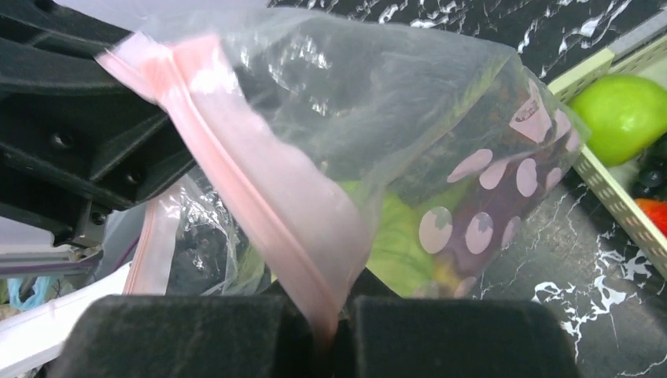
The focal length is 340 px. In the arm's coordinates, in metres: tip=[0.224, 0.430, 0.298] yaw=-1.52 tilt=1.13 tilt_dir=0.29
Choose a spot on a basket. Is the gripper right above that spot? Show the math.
Basket: at (635, 55)
Where the gripper would land: (436, 250)
Offset right in the picture ≈ 0.192 m
Offset up in the picture ≈ 0.163 m
Picture right, in the arm's axes = (cos(yaw), sin(yaw)) = (cos(-1.52), sin(-1.52)) = (0.051, -0.999)
Picture up, in the arm's axes = (-sin(yaw), cos(yaw)) = (0.999, 0.051)
Move = offset right * picture right + offset up * picture up = 0.192 * (0.051, -0.999) + 0.163 * (0.999, 0.051) = (0.173, -0.183) m
Goal = tip + move = (0.224, 0.430) + (0.173, -0.183) = (0.397, 0.247) m
Length of the move = sqrt(0.173^2 + (-0.183)^2) = 0.252 m
Lined up (within 0.02 m)? 0.252 >= 0.02, so no
